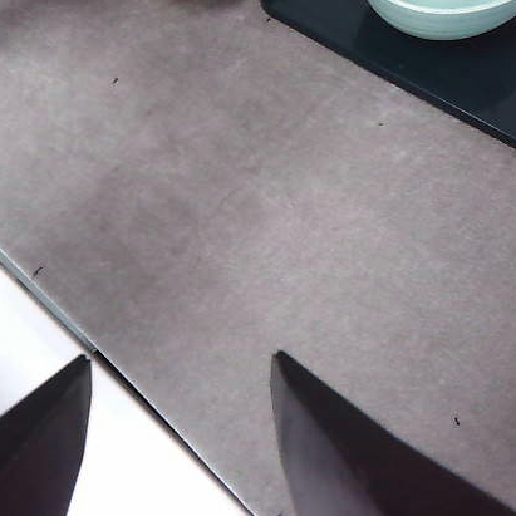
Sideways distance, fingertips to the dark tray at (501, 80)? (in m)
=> 0.195 m right
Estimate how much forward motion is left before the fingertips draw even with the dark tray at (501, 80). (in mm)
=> ~250 mm
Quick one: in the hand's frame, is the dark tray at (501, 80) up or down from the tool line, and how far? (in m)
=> 0.036 m up
